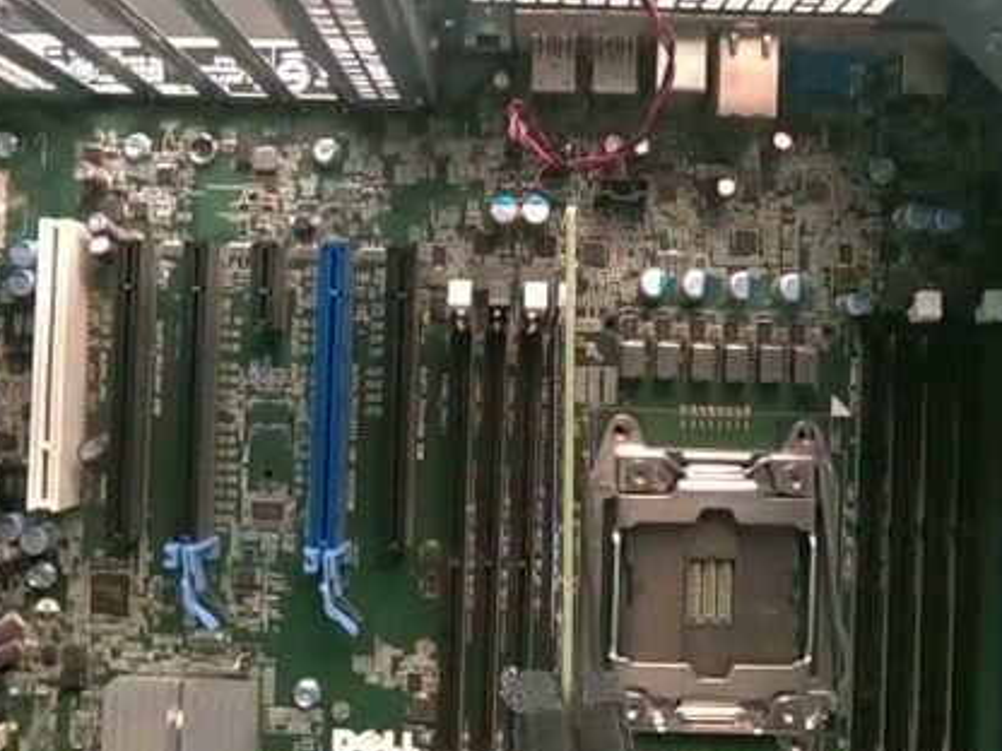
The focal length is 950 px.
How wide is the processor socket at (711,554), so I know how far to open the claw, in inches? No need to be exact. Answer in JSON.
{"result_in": 3}

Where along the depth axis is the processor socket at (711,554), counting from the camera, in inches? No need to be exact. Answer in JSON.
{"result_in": 11}

